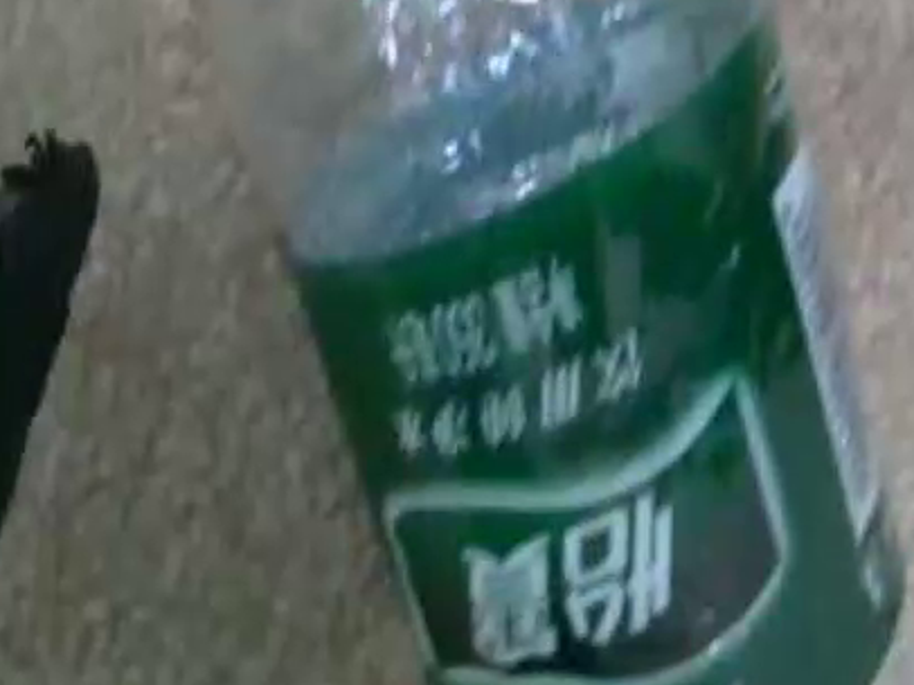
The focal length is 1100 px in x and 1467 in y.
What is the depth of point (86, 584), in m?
0.149
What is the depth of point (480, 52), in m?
0.104
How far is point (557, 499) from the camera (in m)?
0.107
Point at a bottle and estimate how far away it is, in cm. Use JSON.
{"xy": [498, 43], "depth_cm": 10.4}
